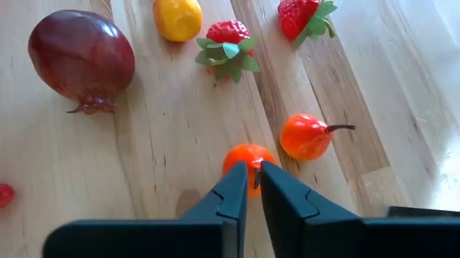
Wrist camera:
[INFO] measured depth of the orange-red pear: 145mm.
[INFO] the dark red fruit grasp width: 44mm.
[INFO] more remote of the strawberry and the dark red fruit: The strawberry.
[INFO] true distance the dark red fruit seen at x=81, y=59 to the strawberry seen at x=228, y=40: 80mm.
